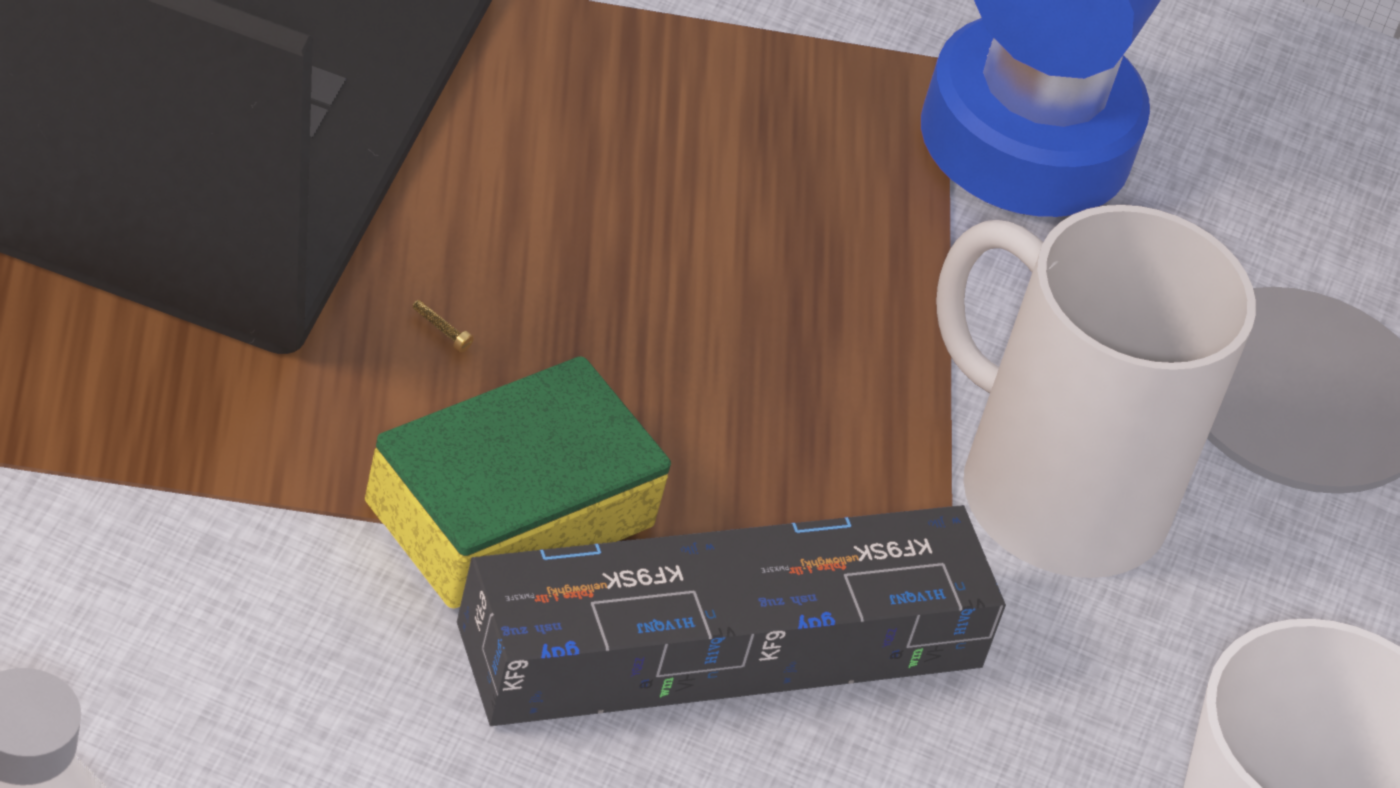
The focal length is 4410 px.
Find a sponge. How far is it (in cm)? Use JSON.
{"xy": [516, 474], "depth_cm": 149.5}
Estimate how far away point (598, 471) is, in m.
1.50
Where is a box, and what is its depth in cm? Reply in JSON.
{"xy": [727, 614], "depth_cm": 146.9}
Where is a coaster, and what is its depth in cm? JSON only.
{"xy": [1314, 396], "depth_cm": 163.9}
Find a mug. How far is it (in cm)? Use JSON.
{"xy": [1084, 408], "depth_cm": 150.2}
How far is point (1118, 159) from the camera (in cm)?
166.6
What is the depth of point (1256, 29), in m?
1.78
